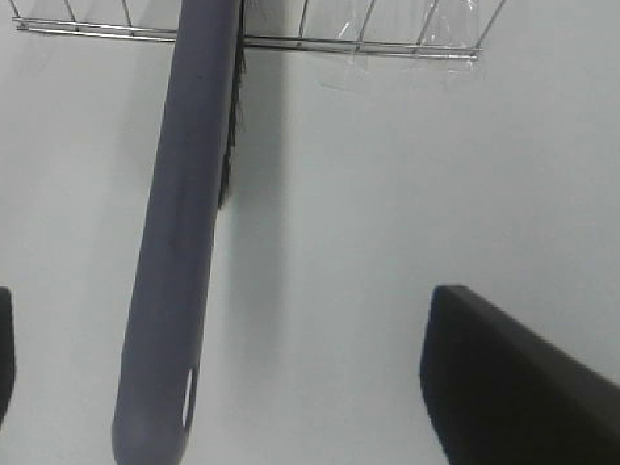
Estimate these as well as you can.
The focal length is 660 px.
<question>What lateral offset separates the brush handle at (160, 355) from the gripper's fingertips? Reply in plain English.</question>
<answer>Centering the tool tip on the brush handle at (160, 355) calls for a sideways translation of 1.8 cm left.</answer>
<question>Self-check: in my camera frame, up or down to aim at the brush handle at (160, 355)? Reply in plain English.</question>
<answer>To face the brush handle at (160, 355) head-on, the arm should shift in its camera frame down.</answer>
